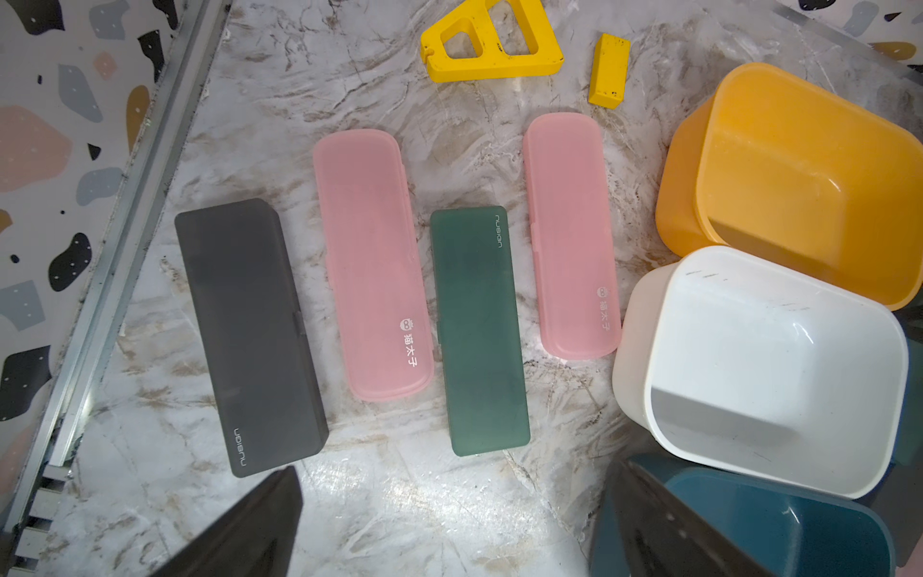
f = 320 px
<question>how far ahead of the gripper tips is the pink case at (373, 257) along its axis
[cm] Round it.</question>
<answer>20</answer>
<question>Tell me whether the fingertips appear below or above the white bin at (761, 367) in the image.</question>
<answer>below</answer>
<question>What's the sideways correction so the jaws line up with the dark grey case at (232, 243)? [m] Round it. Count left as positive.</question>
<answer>0.17</answer>
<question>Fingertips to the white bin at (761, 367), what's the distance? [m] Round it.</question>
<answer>0.40</answer>
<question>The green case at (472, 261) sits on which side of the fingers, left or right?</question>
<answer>right</answer>
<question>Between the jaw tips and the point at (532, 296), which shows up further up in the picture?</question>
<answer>the point at (532, 296)</answer>
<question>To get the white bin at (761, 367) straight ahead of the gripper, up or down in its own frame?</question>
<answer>down</answer>
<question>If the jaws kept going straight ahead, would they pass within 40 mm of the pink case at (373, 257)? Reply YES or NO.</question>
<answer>NO</answer>
